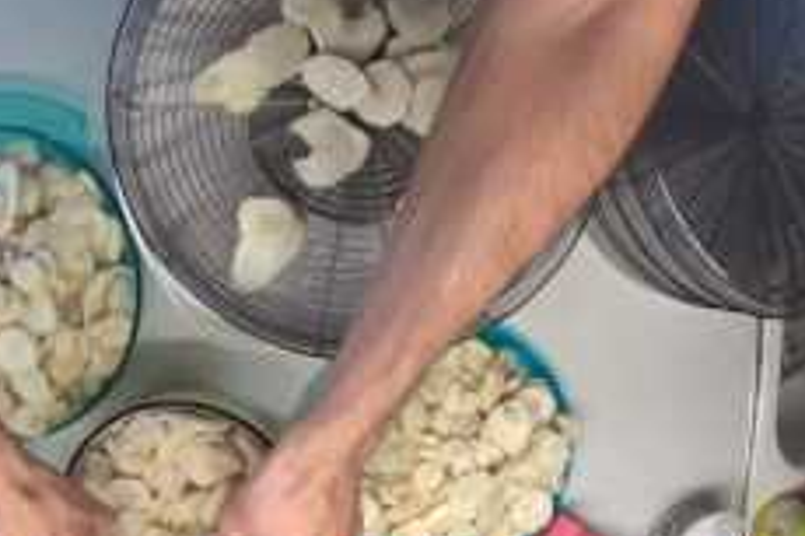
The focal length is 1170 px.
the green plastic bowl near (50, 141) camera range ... 88.1 centimeters
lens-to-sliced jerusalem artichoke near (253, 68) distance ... 75.3 centimeters
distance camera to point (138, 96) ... 75.7 centimeters
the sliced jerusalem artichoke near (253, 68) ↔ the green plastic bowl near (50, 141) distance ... 20.3 centimeters
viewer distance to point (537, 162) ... 60.9 centimeters
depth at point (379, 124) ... 76.6 centimeters
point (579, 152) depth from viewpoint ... 60.9 centimeters
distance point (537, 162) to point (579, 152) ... 2.3 centimeters
